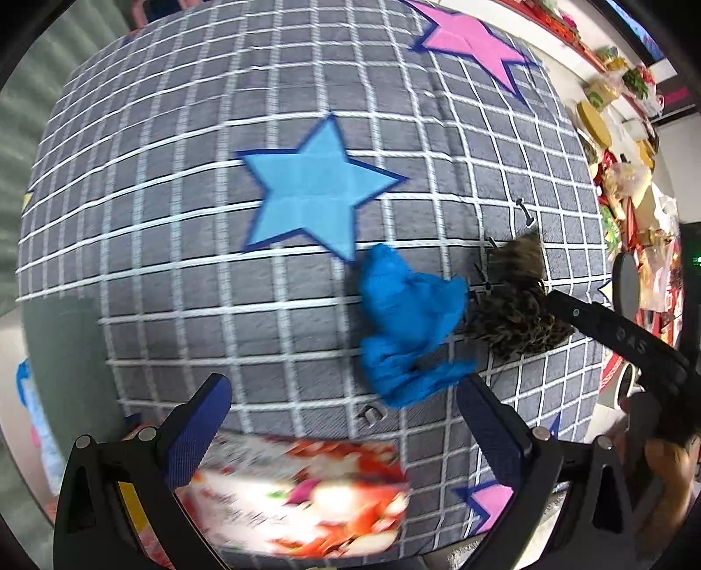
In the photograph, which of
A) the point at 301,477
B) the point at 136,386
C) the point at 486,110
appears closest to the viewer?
the point at 301,477

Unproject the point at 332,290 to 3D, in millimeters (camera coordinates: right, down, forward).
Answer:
(-8, -5, 192)

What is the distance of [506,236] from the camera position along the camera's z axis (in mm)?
204

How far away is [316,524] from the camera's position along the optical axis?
12.9cm

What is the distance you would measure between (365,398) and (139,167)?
0.931 feet

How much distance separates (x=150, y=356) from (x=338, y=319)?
0.159 metres

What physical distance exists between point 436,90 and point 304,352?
0.889ft

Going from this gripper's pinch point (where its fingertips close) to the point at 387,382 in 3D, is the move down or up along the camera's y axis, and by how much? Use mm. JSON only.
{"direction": "down", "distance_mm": 23}

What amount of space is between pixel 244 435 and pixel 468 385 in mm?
169

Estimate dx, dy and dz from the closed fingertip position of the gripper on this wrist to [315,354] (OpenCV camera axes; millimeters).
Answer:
(-20, 6, 60)

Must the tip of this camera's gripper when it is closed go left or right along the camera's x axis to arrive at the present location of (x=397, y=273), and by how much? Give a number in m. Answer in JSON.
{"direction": "right", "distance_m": 0.037}

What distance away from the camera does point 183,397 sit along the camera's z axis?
0.179 m

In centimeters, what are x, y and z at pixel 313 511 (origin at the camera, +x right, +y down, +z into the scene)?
(-1.9, 13.4, 12.9)

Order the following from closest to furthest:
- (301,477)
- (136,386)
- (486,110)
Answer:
(301,477) < (136,386) < (486,110)

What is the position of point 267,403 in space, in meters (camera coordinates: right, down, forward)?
(-0.059, 0.080, 0.187)

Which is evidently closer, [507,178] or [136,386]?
[136,386]

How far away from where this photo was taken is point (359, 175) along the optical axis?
192mm

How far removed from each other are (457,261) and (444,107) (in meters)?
0.153

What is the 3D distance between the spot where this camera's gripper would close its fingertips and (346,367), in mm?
64

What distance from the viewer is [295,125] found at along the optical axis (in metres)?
0.185

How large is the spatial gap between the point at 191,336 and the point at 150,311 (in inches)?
1.73

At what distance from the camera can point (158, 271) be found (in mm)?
177

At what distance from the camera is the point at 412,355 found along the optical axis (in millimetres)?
179

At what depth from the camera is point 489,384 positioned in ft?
0.675

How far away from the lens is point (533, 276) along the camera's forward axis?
0.181 meters

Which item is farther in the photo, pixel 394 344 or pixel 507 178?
pixel 507 178
